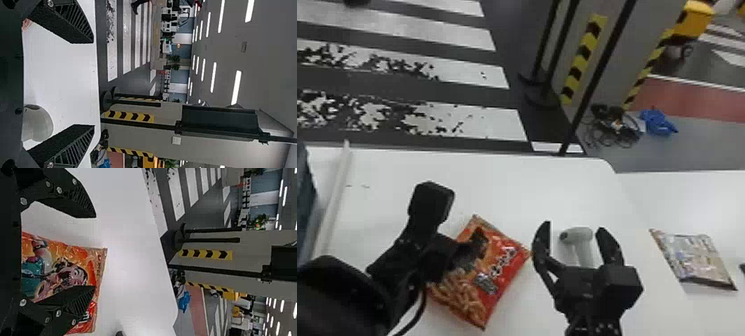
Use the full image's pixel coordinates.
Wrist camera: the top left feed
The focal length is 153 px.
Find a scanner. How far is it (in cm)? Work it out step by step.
Position in the image: (38, 122)
Edges: (37, 141), (38, 106)
Apparent size = √((38 - 37)² + (141 - 106)²) = 35 px
True size ≈ 7.0 cm
Depth = focal length × true size / apparent size = 153 × 7.0 / 35 = 30.6 cm
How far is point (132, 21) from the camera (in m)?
3.538
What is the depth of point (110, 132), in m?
2.487
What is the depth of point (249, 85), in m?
3.274
